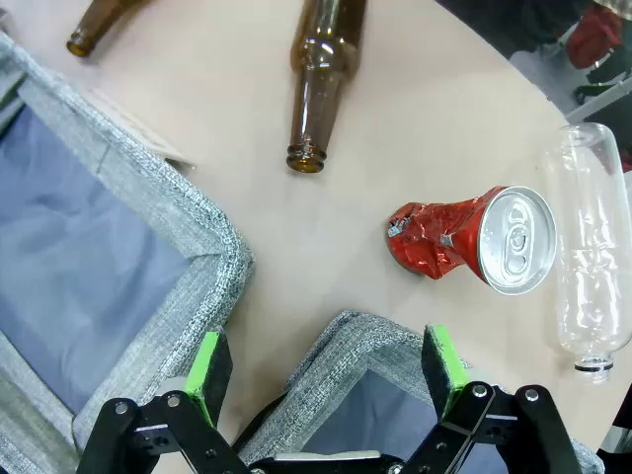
1. Please tell me the depth of the spot at pixel x=536, y=330 as seen from the camera. Answer in centimeters. No need to be exact. Say it as you would aloud.
Twenty-eight centimetres.
2. Depth of the spot at pixel x=520, y=109 minus depth of the spot at pixel x=511, y=222? Answer in centimeters. No need to be exact. Say it as you would aloud.
Sixteen centimetres.
3. Depth estimate for the spot at pixel x=414, y=201, please. Answer in centimeters. No need to be exact. Say it as you would aloud.
Twenty-seven centimetres.
4. camera to the spot at pixel x=159, y=78 distance pls
Answer in centimeters. No need to be exact. Say it as you would aloud.
Twenty-six centimetres.
5. Camera distance of the spot at pixel x=221, y=111? Answer in centimeters. No need to be exact. Say it as you would aloud.
Twenty-six centimetres.
6. Estimate how far the spot at pixel x=159, y=78 lies from the spot at pixel x=520, y=109 in the physical scene. Answer in centimeters. No need to be exact. Say it as you would aloud.
Thirty-four centimetres.
7. camera to the spot at pixel x=455, y=82 distance pls
Answer in centimeters. No need to be exact. Say it as you would aloud.
Twenty-nine centimetres.
